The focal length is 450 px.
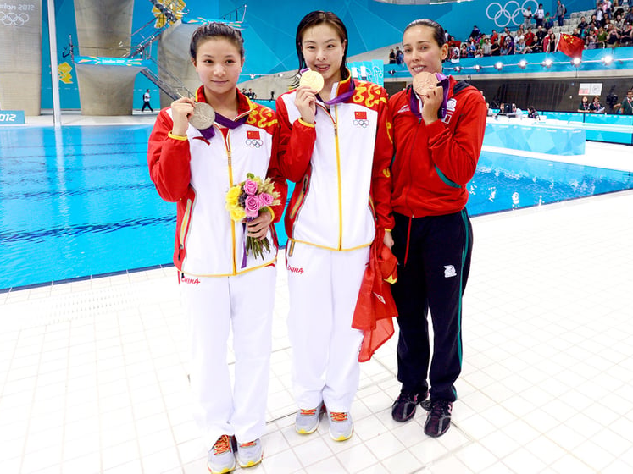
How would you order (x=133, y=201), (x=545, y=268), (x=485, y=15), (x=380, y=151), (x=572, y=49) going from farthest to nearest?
(x=485, y=15), (x=572, y=49), (x=133, y=201), (x=545, y=268), (x=380, y=151)

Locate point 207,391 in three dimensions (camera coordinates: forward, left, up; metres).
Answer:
(1.58, 0.39, -0.55)

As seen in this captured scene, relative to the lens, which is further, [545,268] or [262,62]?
[262,62]

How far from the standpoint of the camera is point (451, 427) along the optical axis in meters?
1.85

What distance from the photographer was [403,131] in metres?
1.67

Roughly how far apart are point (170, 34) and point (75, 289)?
65.4 ft

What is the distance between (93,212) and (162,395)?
14.6ft

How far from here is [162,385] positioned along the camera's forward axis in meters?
2.08

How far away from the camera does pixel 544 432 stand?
1.82 metres

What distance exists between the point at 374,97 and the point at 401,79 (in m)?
20.5

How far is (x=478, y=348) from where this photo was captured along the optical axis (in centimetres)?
245

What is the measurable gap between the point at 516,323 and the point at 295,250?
1697 millimetres

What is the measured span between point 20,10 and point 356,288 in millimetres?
18802

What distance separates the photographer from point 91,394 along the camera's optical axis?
1994 mm

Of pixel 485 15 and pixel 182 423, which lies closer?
pixel 182 423

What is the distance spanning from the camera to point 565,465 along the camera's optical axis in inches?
64.9

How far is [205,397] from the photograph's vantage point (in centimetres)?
159

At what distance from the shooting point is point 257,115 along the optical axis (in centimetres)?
157

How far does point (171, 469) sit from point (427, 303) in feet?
3.80

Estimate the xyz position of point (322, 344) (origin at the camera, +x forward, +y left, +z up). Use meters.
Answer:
(1.74, -0.02, -0.42)

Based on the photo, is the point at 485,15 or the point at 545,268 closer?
the point at 545,268

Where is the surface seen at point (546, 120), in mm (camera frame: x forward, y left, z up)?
(12739, -6425, 3264)

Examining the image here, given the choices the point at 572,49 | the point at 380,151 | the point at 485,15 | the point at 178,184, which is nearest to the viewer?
the point at 178,184
